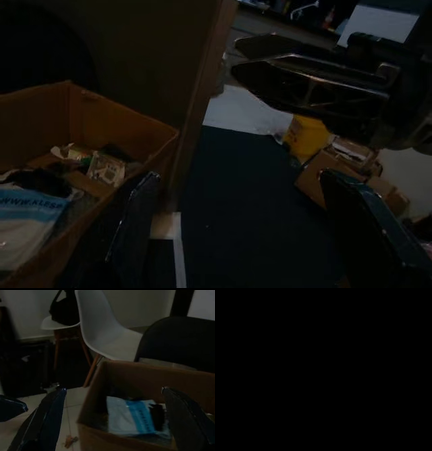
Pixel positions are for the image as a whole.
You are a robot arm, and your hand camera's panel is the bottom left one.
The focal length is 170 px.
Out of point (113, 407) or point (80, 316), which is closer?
point (113, 407)

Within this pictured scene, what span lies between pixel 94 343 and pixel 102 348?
0.207ft

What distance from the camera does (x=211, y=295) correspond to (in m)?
0.57

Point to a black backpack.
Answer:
[67,307]

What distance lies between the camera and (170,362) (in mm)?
615

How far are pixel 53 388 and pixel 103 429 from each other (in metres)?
0.81

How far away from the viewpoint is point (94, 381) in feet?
1.69

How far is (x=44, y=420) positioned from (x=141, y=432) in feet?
1.34

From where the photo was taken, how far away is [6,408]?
0.496 feet

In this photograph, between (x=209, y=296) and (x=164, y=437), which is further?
(x=209, y=296)

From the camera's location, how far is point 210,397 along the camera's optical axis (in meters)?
0.57

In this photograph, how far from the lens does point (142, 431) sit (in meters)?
0.44

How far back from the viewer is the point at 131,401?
56.1 cm

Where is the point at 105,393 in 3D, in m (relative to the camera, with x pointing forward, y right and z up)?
(0.608, -0.008, -0.083)

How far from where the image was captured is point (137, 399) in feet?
1.93

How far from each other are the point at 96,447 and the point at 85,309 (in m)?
0.85

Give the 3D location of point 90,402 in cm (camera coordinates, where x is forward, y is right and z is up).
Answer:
(47.6, -5.0, -9.1)

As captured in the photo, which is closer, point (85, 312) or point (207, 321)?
point (207, 321)
